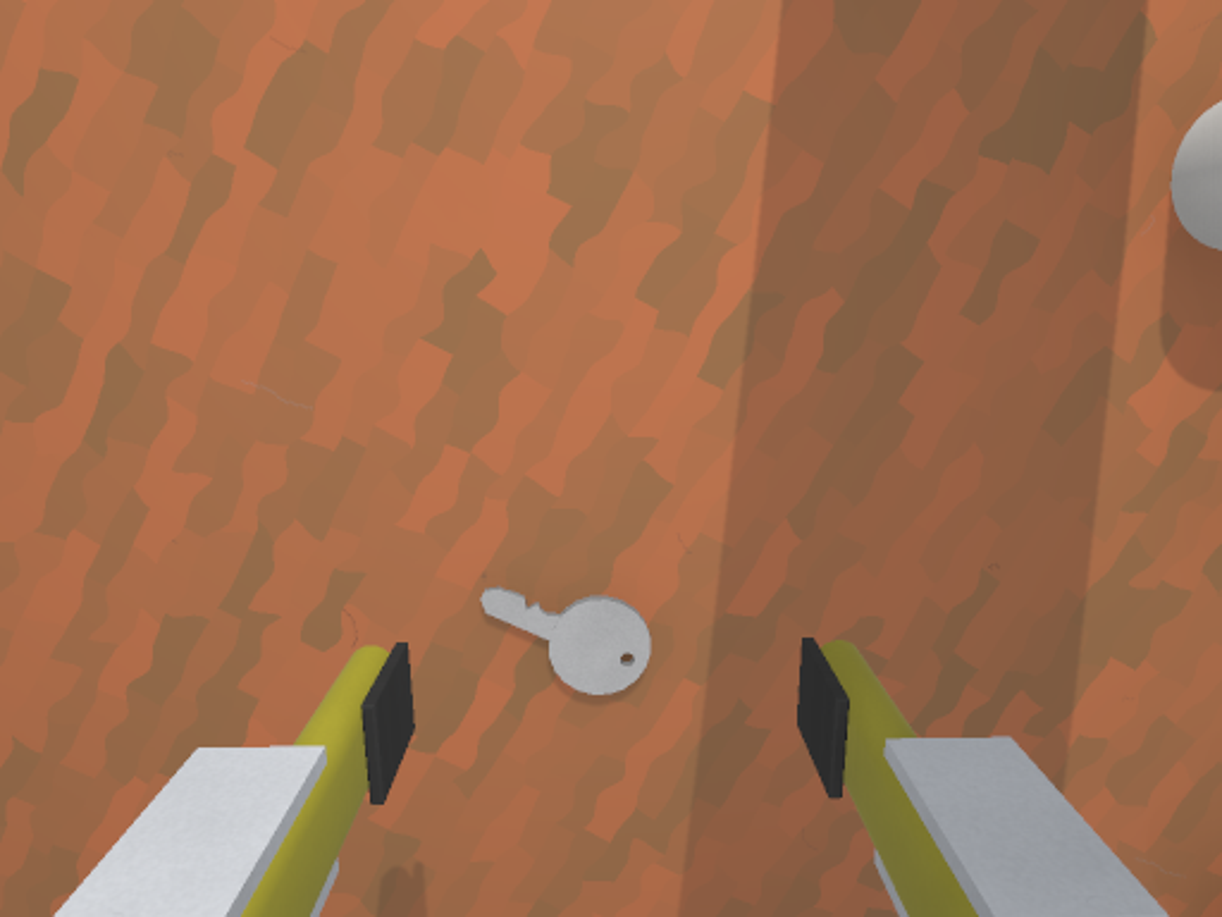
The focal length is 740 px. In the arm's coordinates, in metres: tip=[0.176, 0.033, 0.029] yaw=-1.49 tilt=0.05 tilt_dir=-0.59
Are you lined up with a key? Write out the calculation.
Key: pixel (583, 638)
Going straight down, the gripper lands at: (598, 582)
Error right in the picture ≈ -0.005 m
Error up in the picture ≈ -0.016 m
Picture right, in the arm's axes = (cos(yaw), sin(yaw)) = (cos(-1.49), sin(-1.49)) = (0.081, -0.997)
Picture up, in the arm's axes = (-sin(yaw), cos(yaw)) = (0.997, 0.081)
Move = error right × picture right + error up × picture up = -0.005 × (0.081, -0.997) + (-0.016) × (0.997, 0.081) = (-0.016, 0.004) m
Target = tip + move = (0.176, 0.033) + (-0.016, 0.004) = (0.160, 0.037) m
Distance to move = √((-0.016)² + 0.004²) = 0.016 m
Lined up (within 0.02 m)? 0.016 < 0.02, so yes
